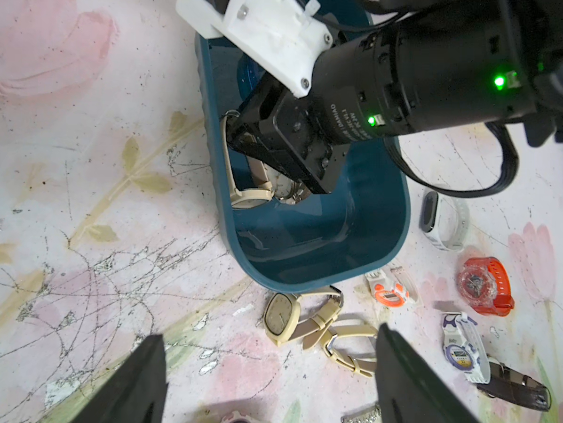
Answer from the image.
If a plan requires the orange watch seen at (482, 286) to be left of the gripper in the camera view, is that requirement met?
no
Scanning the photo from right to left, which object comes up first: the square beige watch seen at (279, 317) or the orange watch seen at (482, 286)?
the orange watch
